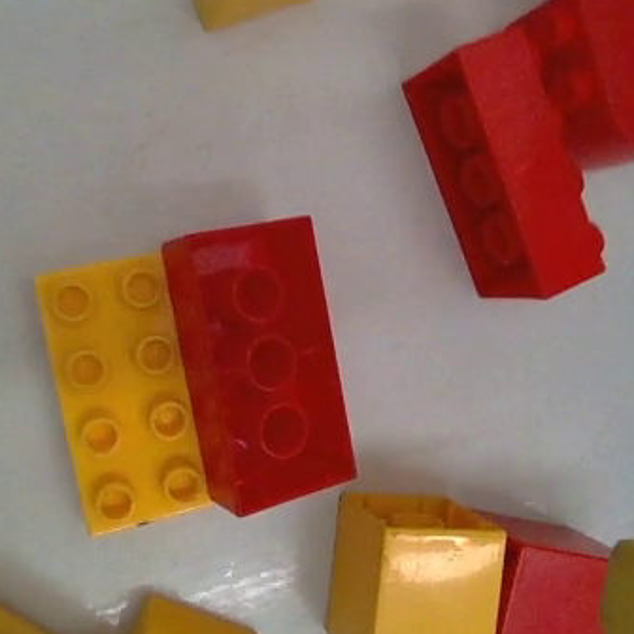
1. If I push the red brick seen at (555,608) from its left side, will it move toward the centre or away from the centre of the photo? Format: JSON
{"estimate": "away from the centre"}
2. Sliding the camera sideways to get the tall yellow brick seen at (414,589) out of the shot quickest, which way should it move, right or left? Format: JSON
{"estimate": "left"}
3. If the gripper needs to retreat from the red brick seen at (555,608), does it go right or left from the camera's viewpoint? Format: JSON
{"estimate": "left"}
